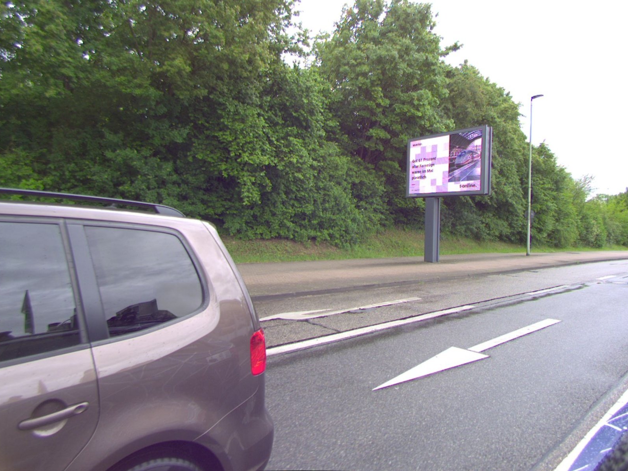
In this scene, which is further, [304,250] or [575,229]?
[575,229]

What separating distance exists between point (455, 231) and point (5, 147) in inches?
1088

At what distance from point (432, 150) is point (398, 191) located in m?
6.35

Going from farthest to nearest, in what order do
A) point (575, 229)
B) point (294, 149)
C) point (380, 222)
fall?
point (575, 229) → point (380, 222) → point (294, 149)

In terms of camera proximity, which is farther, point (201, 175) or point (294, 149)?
point (294, 149)

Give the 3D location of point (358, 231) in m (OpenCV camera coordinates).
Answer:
(2.63, -0.21, 23.34)

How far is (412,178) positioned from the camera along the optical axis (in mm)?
18922

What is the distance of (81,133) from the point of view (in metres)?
13.5

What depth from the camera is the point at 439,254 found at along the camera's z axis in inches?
884

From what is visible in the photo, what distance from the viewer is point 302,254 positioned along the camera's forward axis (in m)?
16.4

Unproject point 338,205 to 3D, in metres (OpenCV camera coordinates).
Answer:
(1.30, -1.50, 20.19)

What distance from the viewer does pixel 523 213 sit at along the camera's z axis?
32.2 meters

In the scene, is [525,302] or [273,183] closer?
[525,302]

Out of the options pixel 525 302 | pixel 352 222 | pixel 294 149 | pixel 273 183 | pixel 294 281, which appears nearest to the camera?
pixel 525 302

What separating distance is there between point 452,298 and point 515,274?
24.4 feet

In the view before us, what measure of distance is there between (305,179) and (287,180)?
8.55 feet

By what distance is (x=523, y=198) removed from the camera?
32.8m

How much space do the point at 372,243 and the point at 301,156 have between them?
8468 millimetres

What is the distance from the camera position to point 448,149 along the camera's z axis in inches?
691

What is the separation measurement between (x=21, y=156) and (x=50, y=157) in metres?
0.82

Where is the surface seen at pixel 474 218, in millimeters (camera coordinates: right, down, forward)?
(12317, -1226, 30285)

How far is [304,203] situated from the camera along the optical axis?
62.6 feet

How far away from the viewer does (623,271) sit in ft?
56.9
